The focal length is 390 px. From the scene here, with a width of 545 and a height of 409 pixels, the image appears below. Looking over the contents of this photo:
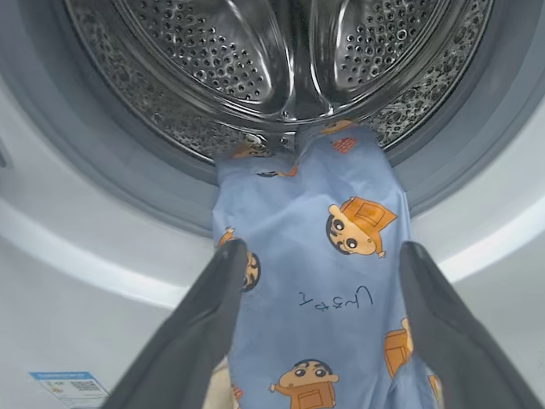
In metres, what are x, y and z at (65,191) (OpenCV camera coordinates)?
(-0.145, -0.008, 0.296)

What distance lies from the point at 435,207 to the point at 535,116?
100mm

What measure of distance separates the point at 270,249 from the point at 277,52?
1.185 ft

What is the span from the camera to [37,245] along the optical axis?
319mm

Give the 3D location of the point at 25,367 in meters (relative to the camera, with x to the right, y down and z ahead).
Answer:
(-0.275, 0.182, 0.464)

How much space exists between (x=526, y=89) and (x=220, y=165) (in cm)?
25.3

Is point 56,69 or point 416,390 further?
point 416,390

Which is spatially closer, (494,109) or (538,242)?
(494,109)

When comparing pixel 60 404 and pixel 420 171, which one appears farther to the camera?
pixel 60 404

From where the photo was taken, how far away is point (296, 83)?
0.581 m

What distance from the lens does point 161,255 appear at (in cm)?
34.5

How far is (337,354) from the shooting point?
30.7cm

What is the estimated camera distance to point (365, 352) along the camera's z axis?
0.984 ft

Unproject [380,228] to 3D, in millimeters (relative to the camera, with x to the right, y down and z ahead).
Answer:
(82, 19, 284)

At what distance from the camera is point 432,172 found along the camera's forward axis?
0.277 meters

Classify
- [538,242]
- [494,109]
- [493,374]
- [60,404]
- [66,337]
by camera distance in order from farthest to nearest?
[60,404], [66,337], [538,242], [494,109], [493,374]

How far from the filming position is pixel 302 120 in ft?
1.997

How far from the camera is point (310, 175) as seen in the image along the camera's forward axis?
1.041 ft

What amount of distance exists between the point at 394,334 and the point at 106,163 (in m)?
0.240

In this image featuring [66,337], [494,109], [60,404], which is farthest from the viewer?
[60,404]

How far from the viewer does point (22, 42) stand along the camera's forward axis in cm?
22.2

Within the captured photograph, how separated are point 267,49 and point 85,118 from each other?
1.166 ft

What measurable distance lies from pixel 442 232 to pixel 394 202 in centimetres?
6.8
